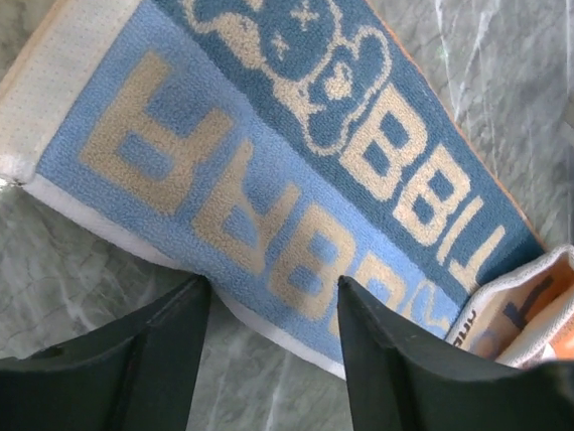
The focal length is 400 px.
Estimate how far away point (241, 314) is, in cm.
15.5
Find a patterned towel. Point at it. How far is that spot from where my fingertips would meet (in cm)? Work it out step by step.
Where the fingertips would meet: at (271, 284), depth ≈ 14.9 cm
Patterned towel: at (254, 141), depth ≈ 13.9 cm
Ahead = object depth - fingertip depth = 13.9 - 14.9 = -1.0 cm
Right of the fingertips ≈ -0.6 cm
Down from the fingertips ≈ -5.1 cm
Distance = √(ahead² + right² + down²) = √((-1.0)² + (-0.6)² + (-5.1)²) = 5.2 cm
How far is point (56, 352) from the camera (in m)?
0.07
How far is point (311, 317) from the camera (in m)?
0.17
